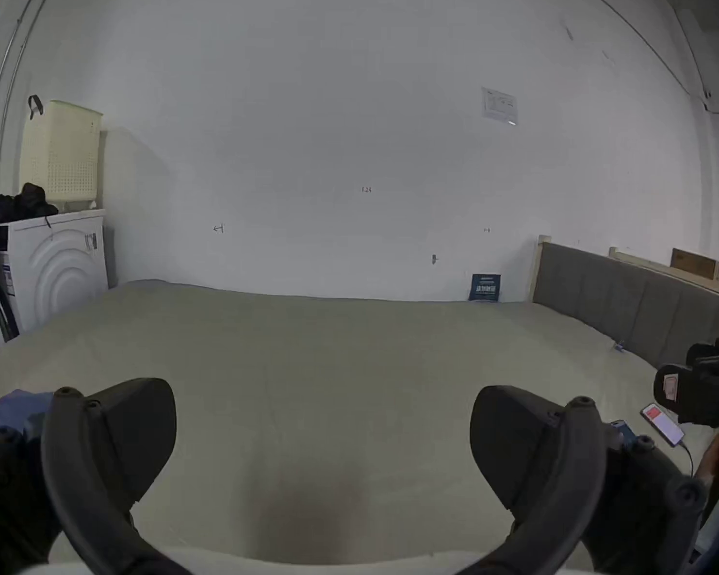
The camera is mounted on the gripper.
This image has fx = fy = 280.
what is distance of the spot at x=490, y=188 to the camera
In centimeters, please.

118.1 cm

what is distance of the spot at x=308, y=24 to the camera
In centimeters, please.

83.5 cm

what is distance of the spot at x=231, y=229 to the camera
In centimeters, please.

108.4 cm

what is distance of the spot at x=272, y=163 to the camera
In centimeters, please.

102.5 cm

